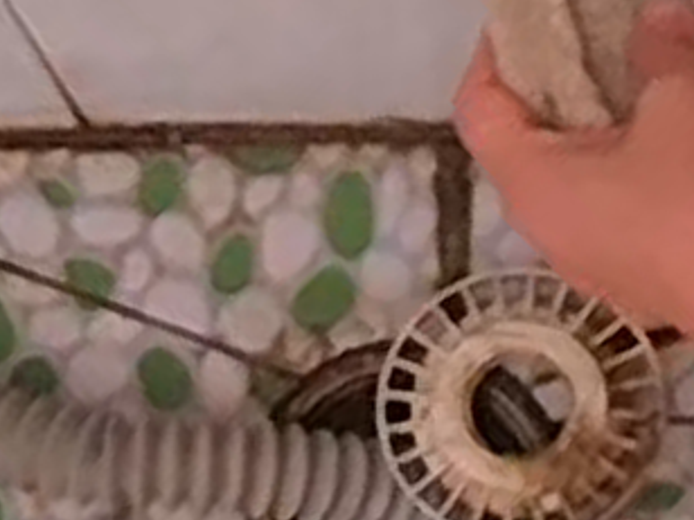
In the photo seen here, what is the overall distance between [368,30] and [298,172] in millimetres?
83

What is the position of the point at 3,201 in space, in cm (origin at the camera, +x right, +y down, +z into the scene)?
(-14.2, -2.4, 73.1)

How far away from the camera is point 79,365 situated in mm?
710

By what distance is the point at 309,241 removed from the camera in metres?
0.711

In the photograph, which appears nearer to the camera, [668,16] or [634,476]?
[668,16]

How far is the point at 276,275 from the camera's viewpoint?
709 mm

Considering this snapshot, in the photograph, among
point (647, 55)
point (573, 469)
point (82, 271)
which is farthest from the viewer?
point (82, 271)

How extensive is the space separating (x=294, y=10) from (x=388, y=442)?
0.168 m

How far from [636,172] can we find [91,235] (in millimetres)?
339

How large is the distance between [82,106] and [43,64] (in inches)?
1.51

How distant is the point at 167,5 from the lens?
2.092ft

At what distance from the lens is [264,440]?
0.667 meters

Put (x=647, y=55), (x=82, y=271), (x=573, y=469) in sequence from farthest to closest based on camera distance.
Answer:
(x=82, y=271) > (x=573, y=469) > (x=647, y=55)

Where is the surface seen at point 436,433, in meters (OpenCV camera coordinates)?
(0.034, 0.066, 0.665)

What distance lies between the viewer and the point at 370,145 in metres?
0.721

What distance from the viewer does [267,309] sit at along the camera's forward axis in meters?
0.708

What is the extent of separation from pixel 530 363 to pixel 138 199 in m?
0.178

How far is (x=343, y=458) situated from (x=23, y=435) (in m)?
0.119

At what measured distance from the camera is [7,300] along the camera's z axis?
71.8 centimetres

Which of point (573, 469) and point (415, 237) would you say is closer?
point (573, 469)

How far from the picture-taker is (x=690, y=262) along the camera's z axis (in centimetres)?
42.1

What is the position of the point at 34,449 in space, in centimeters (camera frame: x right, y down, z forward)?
(-11.5, 7.0, 64.8)

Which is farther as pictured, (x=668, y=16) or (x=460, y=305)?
(x=460, y=305)
